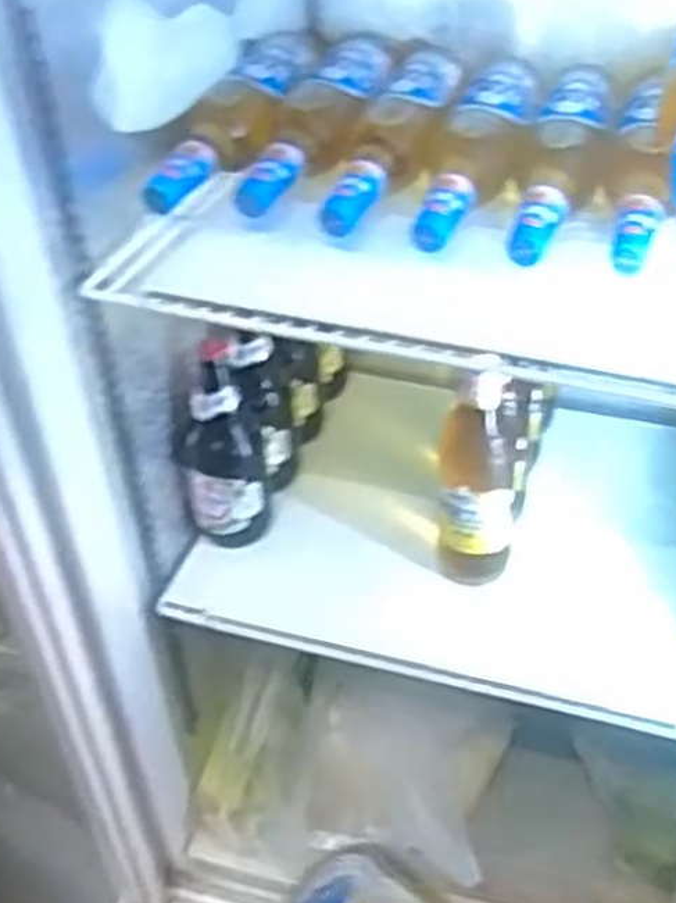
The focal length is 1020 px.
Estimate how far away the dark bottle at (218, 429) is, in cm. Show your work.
Endpoints: (206, 339), (252, 543)
Real span ≈ 19.8 cm
Apparent span = √((252 - 206)² + (543 - 339)²) = 209 px
Depth = focal length · real span / apparent span = 1020 · 19.8 / 209 = 96.6 cm
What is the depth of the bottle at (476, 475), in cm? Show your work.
Endpoints: (477, 370), (477, 584)
Real span ≈ 19.4 cm
Apparent span = 584 - 370 = 214 px
Depth = focal length · real span / apparent span = 1020 · 19.4 / 214 = 92.5 cm
